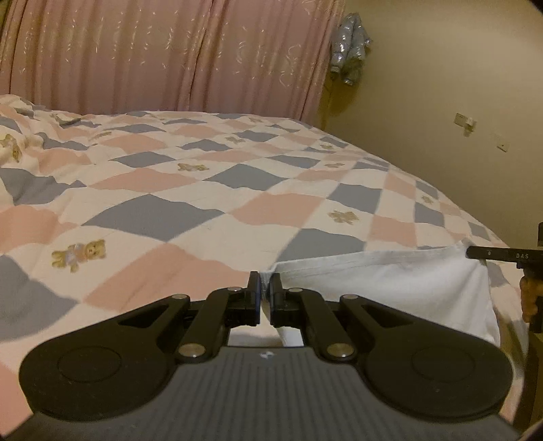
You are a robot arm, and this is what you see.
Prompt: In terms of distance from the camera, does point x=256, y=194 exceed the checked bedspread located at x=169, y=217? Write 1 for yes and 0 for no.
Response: 1

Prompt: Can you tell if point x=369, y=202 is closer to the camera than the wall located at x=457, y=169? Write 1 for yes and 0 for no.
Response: 1

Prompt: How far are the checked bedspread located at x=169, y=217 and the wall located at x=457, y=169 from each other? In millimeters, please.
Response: It comes to 1972 millimeters.

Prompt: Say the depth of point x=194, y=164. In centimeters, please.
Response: Somewhere near 59.6 centimeters.

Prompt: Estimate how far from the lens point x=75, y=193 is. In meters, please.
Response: Somewhere near 0.352 meters.

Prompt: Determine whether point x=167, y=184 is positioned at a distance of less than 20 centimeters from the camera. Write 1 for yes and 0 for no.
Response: 0

